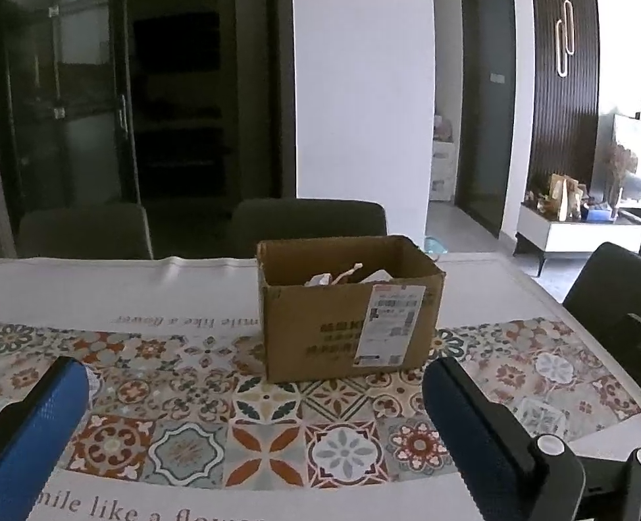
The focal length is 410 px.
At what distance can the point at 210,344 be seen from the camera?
0.61m

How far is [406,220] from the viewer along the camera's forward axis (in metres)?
1.81

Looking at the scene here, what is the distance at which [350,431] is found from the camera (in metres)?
0.47

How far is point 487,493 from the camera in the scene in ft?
0.25

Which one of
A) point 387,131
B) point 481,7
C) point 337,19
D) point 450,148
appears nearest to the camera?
point 337,19

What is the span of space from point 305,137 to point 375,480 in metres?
1.42

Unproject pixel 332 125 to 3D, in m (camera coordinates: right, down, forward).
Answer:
(0.057, -0.548, 1.594)

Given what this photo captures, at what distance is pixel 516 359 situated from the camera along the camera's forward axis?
59.0 centimetres

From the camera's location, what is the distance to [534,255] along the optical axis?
274.1 cm

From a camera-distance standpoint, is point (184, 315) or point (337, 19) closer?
point (184, 315)

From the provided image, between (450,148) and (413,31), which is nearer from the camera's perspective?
(413,31)

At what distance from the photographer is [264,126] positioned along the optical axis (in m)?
1.71

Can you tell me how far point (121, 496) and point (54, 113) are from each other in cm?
183.1

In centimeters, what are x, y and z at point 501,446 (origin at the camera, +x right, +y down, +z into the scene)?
(4.1, 4.0, 7.6)

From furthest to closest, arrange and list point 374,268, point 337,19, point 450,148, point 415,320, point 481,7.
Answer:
point 450,148
point 481,7
point 337,19
point 374,268
point 415,320

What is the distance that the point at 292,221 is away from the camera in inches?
36.74

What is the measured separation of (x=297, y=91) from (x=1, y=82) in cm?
146.6

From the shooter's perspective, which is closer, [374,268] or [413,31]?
[374,268]

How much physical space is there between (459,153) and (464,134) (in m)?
0.20

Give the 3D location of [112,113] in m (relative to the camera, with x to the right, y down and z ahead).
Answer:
(-0.918, -0.664, 1.556)

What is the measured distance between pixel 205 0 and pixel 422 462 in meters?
1.83

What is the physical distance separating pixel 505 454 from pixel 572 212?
2881mm

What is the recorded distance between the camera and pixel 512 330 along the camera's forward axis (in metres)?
0.67
